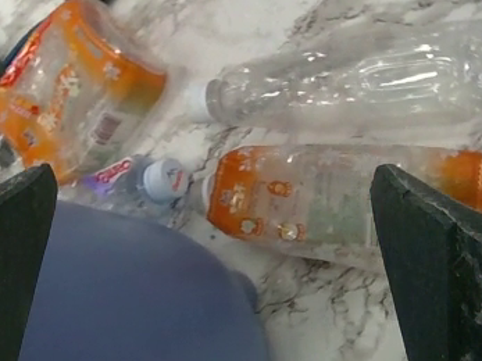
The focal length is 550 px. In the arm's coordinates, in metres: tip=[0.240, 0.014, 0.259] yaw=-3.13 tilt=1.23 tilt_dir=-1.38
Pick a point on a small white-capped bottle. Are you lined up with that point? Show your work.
Small white-capped bottle: at (293, 199)
Spot straight below the gripper: (400, 241)
Offset right in the image ≈ -0.053 m
Offset up in the image ≈ 0.026 m
Image right, in the arm's axes = (cos(yaw), sin(yaw)) = (cos(-3.13), sin(-3.13)) = (-1.000, -0.012)
Image up, in the arm's axes = (-sin(yaw), cos(yaw)) = (0.012, -1.000)
Move = offset right · image right + offset up · image up = -0.053 · (-1.000, -0.012) + 0.026 · (0.012, -1.000) = (0.053, -0.025) m
Goal = tip + move = (0.240, 0.014) + (0.053, -0.025) = (0.293, -0.011) m
Length of the move = √(0.053² + (-0.025)²) = 0.059 m
Lined up (within 0.02 m)? 0.059 ≥ 0.02, so no
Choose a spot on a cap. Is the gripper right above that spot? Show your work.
Cap: at (164, 178)
Spot straight below the gripper: (400, 241)
Offset right in the image ≈ -0.156 m
Offset up in the image ≈ 0.051 m
Image right, in the arm's axes = (cos(yaw), sin(yaw)) = (cos(-3.13), sin(-3.13)) = (-1.000, -0.012)
Image up, in the arm's axes = (-sin(yaw), cos(yaw)) = (0.012, -1.000)
Move = offset right · image right + offset up · image up = -0.156 · (-1.000, -0.012) + 0.051 · (0.012, -1.000) = (0.157, -0.049) m
Goal = tip + move = (0.240, 0.014) + (0.157, -0.049) = (0.397, -0.035) m
Length of the move = √(0.157² + (-0.049)²) = 0.164 m
Lined up (within 0.02 m)? 0.164 ≥ 0.02, so no
